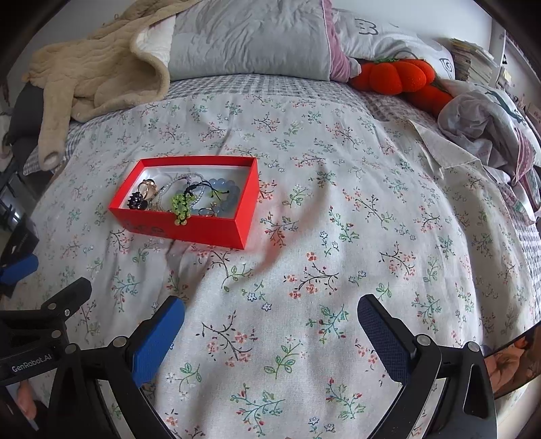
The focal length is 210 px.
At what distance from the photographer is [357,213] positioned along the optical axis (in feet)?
0.866

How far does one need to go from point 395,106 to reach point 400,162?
307 millimetres

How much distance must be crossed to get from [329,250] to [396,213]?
0.439 ft

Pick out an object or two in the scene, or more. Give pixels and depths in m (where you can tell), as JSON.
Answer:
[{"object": "grey pillow", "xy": [250, 37]}, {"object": "orange plush pumpkin", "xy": [395, 78]}, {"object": "floral bedspread", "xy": [338, 220], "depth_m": 0.251}]

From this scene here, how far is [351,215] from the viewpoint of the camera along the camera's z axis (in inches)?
10.30

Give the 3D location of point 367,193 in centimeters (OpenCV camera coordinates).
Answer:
(14.3, -6.6, 28.3)

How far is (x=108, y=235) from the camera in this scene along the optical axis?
0.780ft

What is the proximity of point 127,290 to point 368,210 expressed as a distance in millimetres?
330

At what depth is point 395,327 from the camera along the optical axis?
70 millimetres

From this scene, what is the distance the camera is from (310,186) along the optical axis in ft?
0.937

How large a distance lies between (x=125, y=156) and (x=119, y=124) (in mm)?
167

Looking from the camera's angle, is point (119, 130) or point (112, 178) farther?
point (119, 130)

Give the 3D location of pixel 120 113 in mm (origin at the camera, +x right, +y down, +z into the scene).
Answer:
(-440, -364, 407)

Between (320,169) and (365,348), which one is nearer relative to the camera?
(365,348)

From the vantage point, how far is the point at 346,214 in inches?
10.30

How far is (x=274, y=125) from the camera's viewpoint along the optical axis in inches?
15.14

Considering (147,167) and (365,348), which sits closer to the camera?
(365,348)

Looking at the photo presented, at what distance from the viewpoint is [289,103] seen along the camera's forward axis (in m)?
0.387
